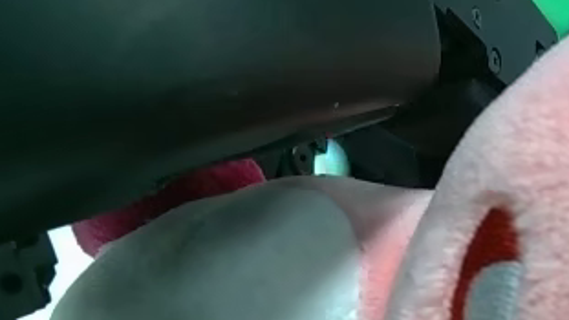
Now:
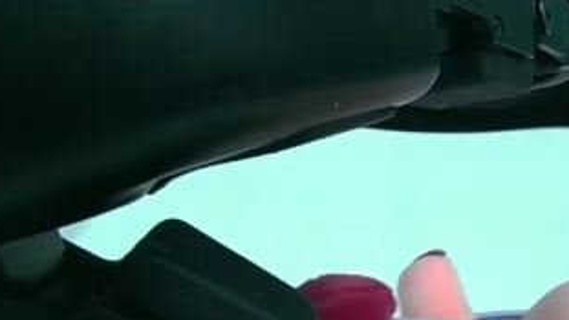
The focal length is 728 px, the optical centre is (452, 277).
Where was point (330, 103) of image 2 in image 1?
on the gripper
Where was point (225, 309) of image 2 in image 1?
on the gripper
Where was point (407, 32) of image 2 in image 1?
on the gripper
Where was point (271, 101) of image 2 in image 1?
on the gripper
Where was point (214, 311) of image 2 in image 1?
on the gripper
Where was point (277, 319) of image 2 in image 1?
on the gripper
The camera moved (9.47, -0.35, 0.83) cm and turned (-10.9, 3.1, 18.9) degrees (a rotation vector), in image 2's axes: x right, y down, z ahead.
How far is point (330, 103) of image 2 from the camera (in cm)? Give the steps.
Match in image 1: it moves with the camera, so can't triangulate
Estimated depth ~ 7.6 cm
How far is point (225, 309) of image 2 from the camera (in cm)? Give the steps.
Match in image 1: it moves with the camera, so can't triangulate
Estimated depth ~ 9.9 cm
